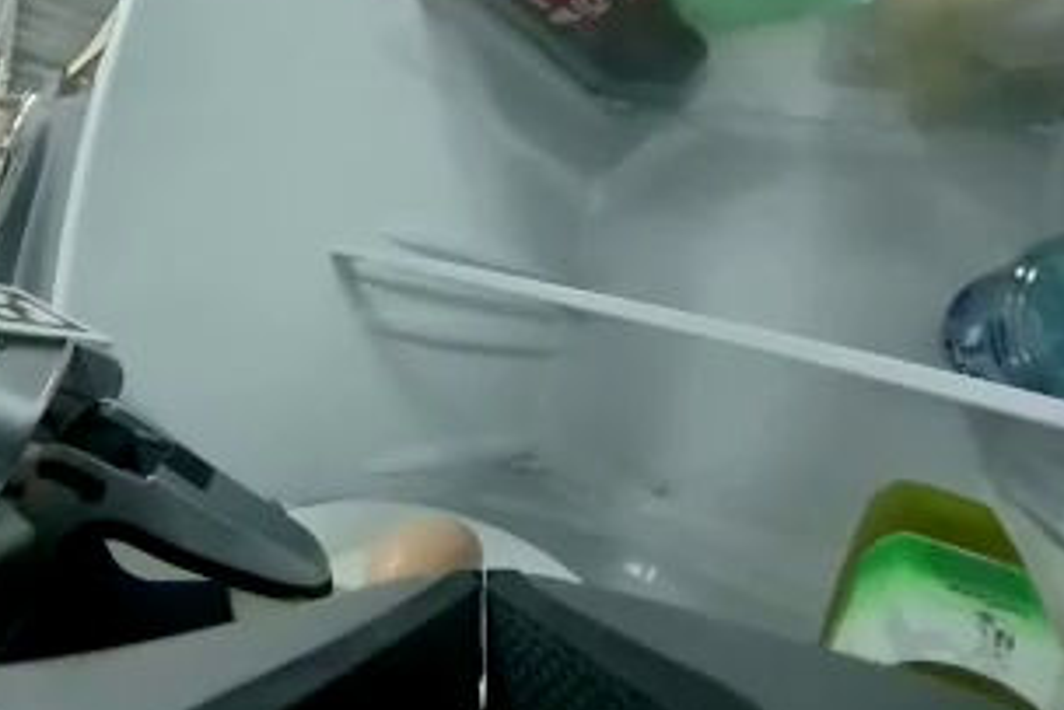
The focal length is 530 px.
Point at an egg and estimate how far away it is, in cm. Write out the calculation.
Location: (425, 547)
Endpoints: (370, 553), (478, 543)
Size in the image = sqrt((478 - 370)**2 + (553 - 543)**2) = 108 px
Real size ~ 4.1 cm
Distance = focal length * real size / size in the image = 530 * 4.1 / 108 = 20.1 cm
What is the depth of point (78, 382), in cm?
15.5
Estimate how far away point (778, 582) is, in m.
0.362
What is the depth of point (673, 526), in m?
0.430
